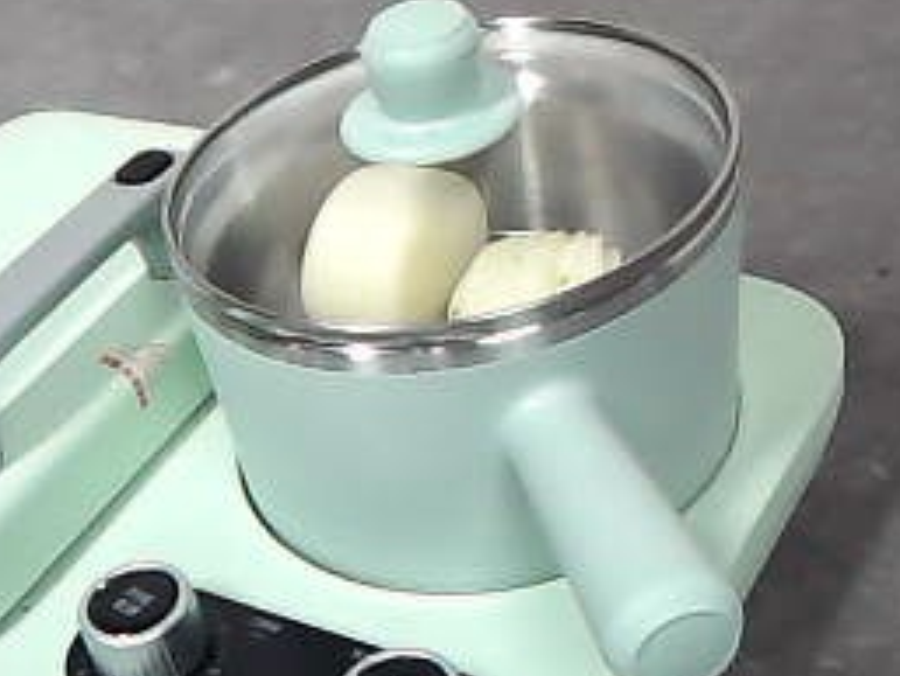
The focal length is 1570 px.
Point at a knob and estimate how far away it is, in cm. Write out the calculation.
Location: (145, 632)
Edges: (88, 656), (198, 601)
Span in pixels = √((198 - 88)² + (656 - 601)²) = 123 px
Real span ≈ 3.3 cm
Depth = focal length × real span / span in pixels = 1570 × 3.3 / 123 = 42.1 cm
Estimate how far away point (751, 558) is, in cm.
44.5
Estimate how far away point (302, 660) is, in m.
0.431
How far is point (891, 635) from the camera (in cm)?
46.5
